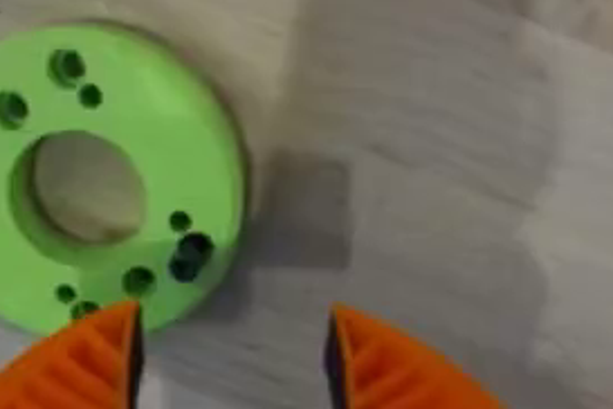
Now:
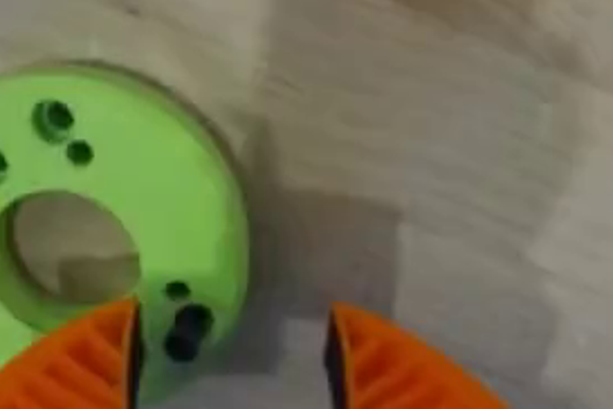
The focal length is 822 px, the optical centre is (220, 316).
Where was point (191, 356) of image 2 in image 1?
[192, 277]
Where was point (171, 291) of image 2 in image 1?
[175, 221]
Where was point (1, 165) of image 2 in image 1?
[22, 109]
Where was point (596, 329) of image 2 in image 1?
[561, 253]
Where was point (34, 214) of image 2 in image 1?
[52, 153]
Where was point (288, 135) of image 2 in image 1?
[275, 82]
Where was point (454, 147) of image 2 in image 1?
[423, 87]
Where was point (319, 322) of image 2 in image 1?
[310, 254]
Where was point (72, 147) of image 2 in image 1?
[84, 91]
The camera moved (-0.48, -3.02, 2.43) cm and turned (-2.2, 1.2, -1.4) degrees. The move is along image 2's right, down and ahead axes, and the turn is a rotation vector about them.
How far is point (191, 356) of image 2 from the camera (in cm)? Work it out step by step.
In image 1: (192, 277)
Lens distortion: small
Without the rotation = (192, 277) rotated by (2.2, -1.2, 1.4) degrees = (176, 244)
Disparity in y = 244 − 356 = -112 px
Pixels from centre = 244 − 316 = -72 px
Depth = (focal length × move down − pixels from centre × move ahead) / disparity = (822 × (-3.02) − (-72) × 2.43) / (-112) = (-2482.44 − (-174.96)) / (-112) = -2307.48 / (-112) = 20.6 cm
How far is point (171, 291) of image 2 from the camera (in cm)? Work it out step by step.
In image 1: (175, 221)
Lens distortion: small
Without the rotation = (175, 221) rotated by (2.2, -1.2, 1.4) degrees = (160, 187)
Disparity in y = 187 − 291 = -104 px
Pixels from centre = 187 − 316 = -129 px
Depth = (focal length × move down − pixels from centre × move ahead) / disparity = (822 × (-3.02) − (-129) × 2.43) / (-104) = (-2482.44 − (-313.47)) / (-104) = -2168.97 / (-104) = 20.9 cm
